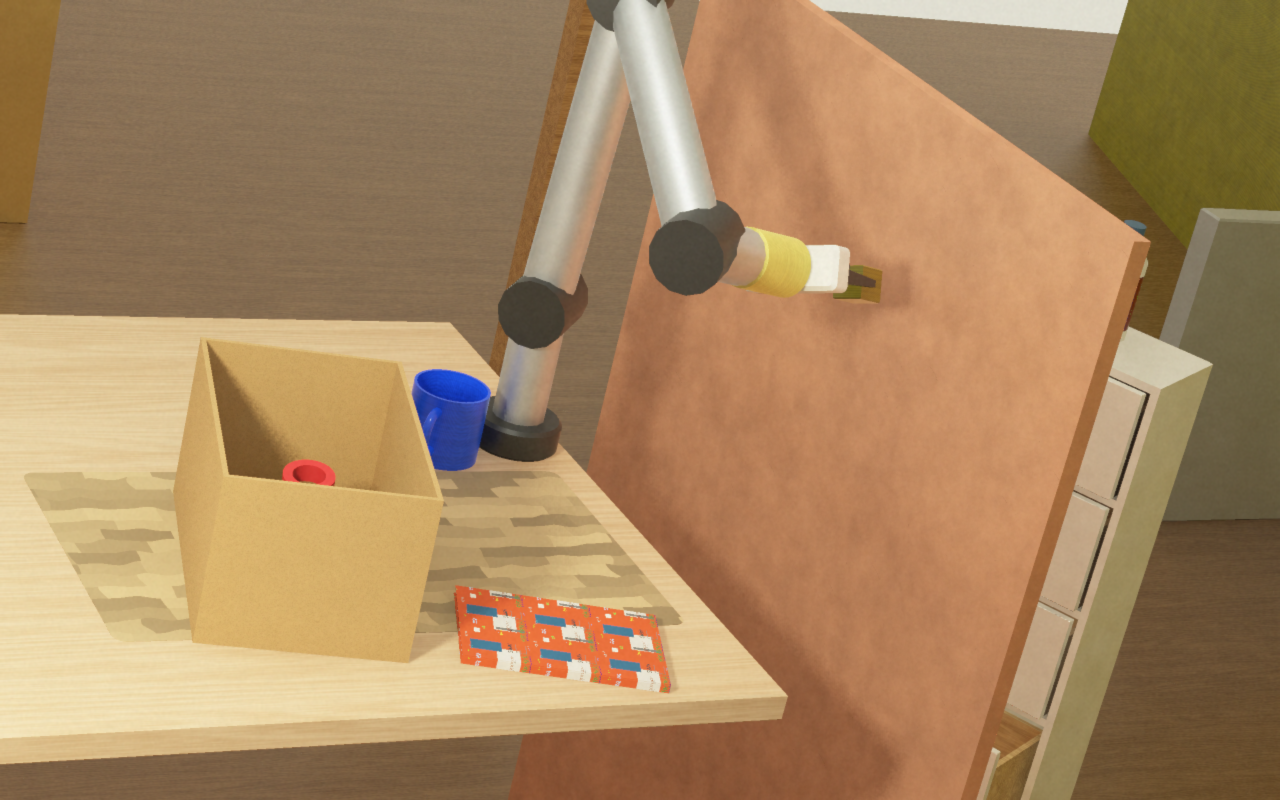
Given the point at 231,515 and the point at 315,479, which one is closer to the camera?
the point at 231,515

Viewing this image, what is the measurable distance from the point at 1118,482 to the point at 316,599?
148.5 centimetres

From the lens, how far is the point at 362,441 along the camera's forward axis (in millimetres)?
2954

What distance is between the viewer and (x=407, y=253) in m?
5.971

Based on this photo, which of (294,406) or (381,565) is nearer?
(381,565)

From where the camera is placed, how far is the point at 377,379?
9.607 feet

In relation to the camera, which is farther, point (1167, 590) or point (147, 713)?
point (1167, 590)

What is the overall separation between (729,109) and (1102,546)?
34.08 inches

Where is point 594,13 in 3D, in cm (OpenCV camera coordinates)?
(-4.6, -39.2, 299.9)

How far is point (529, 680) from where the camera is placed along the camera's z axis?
275.5 cm

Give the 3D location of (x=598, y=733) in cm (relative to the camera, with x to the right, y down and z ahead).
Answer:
(-5.2, 41.5, 367.8)

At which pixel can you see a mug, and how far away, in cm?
[451, 416], 310.0 cm

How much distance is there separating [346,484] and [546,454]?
0.986ft

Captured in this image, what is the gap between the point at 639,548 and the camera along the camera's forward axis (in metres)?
3.061

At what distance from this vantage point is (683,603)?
2970 millimetres

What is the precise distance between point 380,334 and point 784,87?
0.550 metres

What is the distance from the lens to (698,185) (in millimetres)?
2863

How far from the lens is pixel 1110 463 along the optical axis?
12.563ft
